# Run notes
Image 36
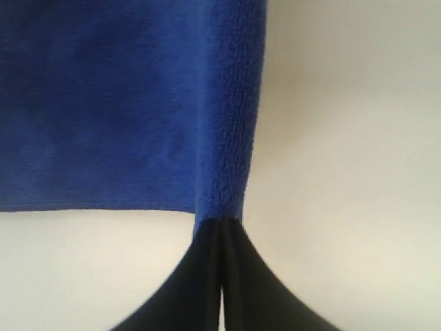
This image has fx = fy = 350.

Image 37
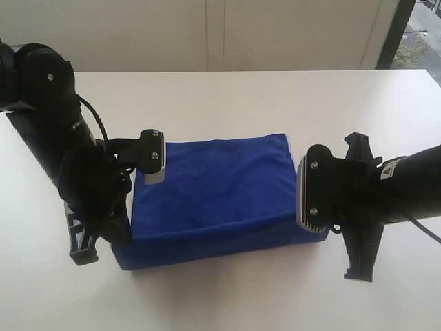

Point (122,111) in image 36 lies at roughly 0.175 metres from the camera.
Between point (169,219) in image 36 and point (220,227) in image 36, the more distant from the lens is point (169,219) in image 36.
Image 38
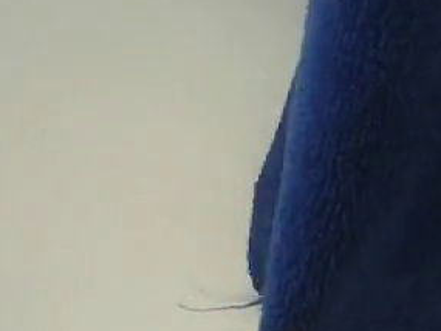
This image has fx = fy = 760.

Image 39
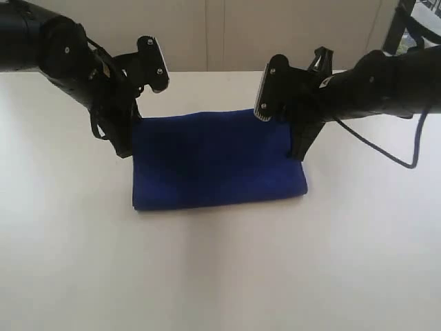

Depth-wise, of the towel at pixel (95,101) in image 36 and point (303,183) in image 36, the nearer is the towel at pixel (95,101) in image 36.
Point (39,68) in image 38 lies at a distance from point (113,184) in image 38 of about 0.061 metres.
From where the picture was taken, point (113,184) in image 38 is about 0.302 metres away.
